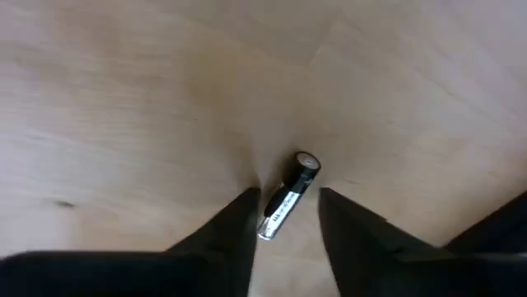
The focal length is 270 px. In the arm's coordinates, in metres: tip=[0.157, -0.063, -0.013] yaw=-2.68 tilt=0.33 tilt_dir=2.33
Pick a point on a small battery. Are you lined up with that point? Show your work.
Small battery: at (288, 194)
Where the gripper would land: (291, 195)
Offset right in the picture ≈ -0.004 m
Offset up in the picture ≈ 0.008 m
Picture right, in the arm's axes = (cos(yaw), sin(yaw)) = (cos(-2.68), sin(-2.68)) = (-0.895, -0.445)
Picture up, in the arm's axes = (-sin(yaw), cos(yaw)) = (0.445, -0.895)
Move = offset right · picture right + offset up · picture up = -0.004 · (-0.895, -0.445) + 0.008 · (0.445, -0.895) = (0.007, -0.005) m
Goal = tip + move = (0.157, -0.063) + (0.007, -0.005) = (0.164, -0.068) m
Distance to move = √(0.007² + (-0.005)²) = 0.009 m
Lined up (within 0.02 m)? 0.009 < 0.02, so yes
